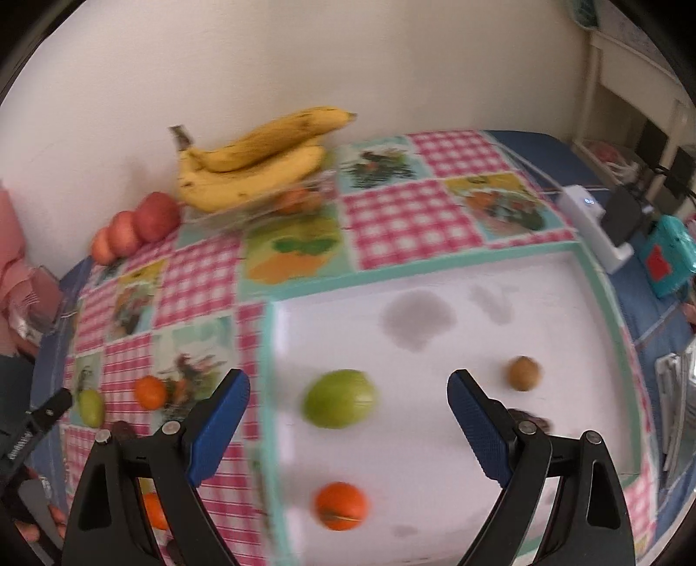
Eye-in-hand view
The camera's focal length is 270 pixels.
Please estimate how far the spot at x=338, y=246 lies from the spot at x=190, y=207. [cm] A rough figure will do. 17 cm.
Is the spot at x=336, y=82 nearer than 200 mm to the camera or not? No.
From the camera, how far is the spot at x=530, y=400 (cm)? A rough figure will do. 16 cm.
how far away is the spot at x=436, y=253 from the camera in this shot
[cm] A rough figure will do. 23 cm.
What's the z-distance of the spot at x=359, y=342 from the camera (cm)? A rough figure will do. 20 cm.
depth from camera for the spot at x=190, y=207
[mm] 243 mm.
